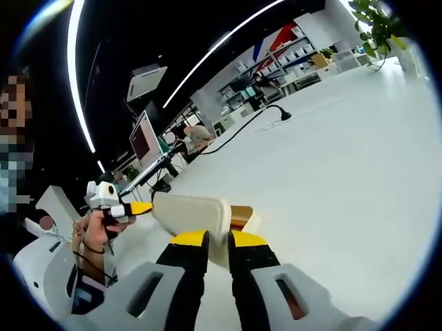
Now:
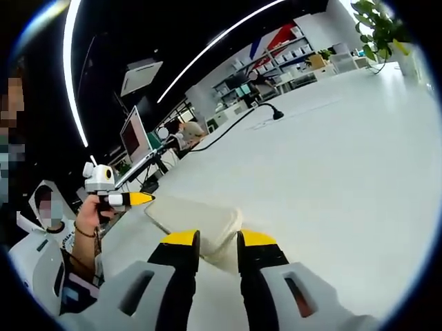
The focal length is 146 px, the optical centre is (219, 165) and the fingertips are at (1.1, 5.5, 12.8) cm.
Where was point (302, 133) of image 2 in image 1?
[309, 132]
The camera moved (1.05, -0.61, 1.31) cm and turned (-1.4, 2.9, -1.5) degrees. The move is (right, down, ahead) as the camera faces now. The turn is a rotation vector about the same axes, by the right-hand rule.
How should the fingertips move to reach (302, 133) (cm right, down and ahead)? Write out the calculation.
Match in image 1: (309, 132)
Lens distortion: too large to triangulate
Estimated depth ~ 24.6 cm
Right of the camera ~ 16.1 cm
Down from the camera ~ -6.2 cm
Offset = (right, down, depth) - fingertips = (16.1, -6.2, 24.6) - (1.1, 5.5, 12.8) = (15.0, -11.7, 11.8) cm
Between the fingers? no
